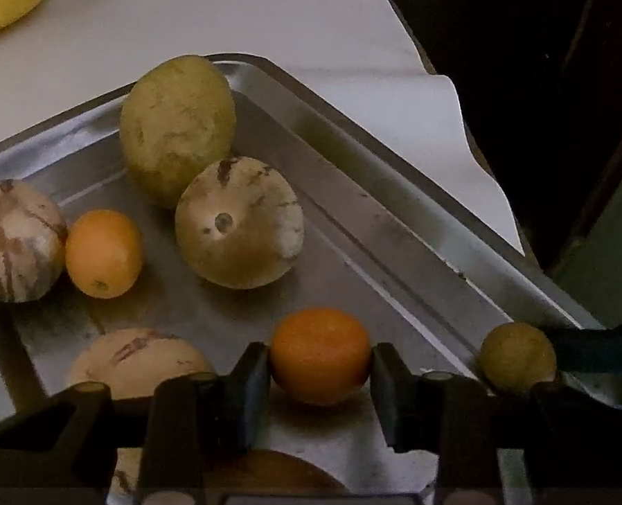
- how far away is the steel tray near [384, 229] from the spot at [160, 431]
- approx. 16.3cm
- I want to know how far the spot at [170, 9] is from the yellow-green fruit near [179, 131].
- approx. 22.7cm
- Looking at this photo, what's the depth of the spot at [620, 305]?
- approx. 76.8cm
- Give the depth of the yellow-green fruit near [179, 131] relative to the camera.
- approx. 20.4cm
